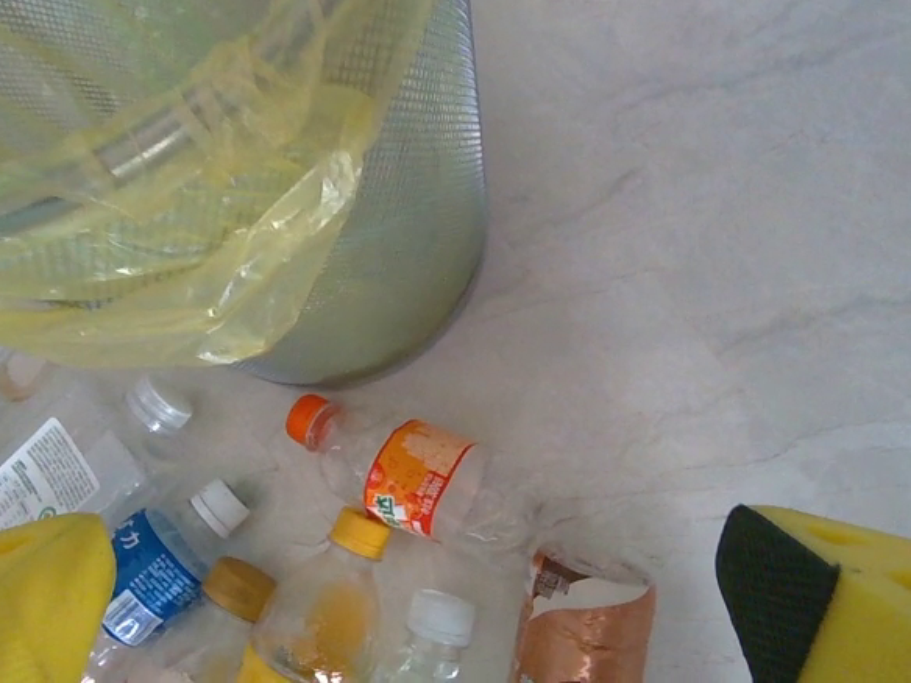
Q1. Which way, left or right in the image, would the white printed cap at (440,616) be shoved if the white-capped bottle at (80,449) were pushed straight into it?
A1. Right.

Q2. From the camera's view, is the claim 'the white printed cap at (440,616) is not left of the white-capped bottle at (80,449)' mistaken?
A2. No.

